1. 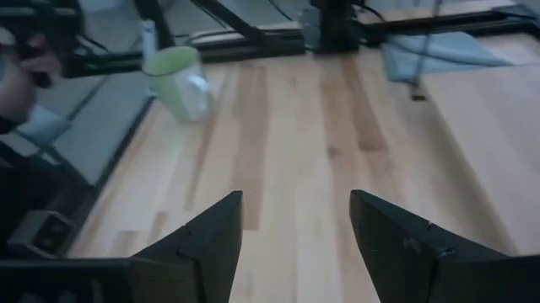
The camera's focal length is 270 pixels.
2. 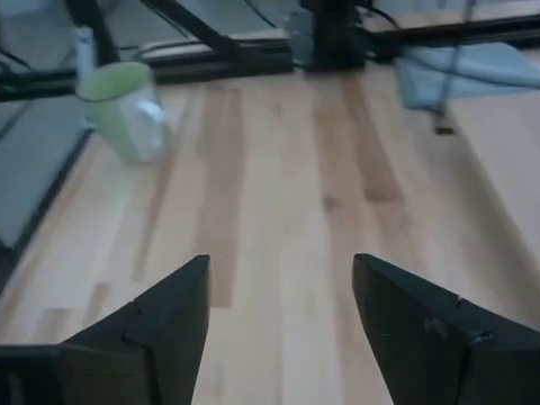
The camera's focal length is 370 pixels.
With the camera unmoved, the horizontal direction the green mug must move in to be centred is right.
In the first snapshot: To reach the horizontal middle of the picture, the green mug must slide right.
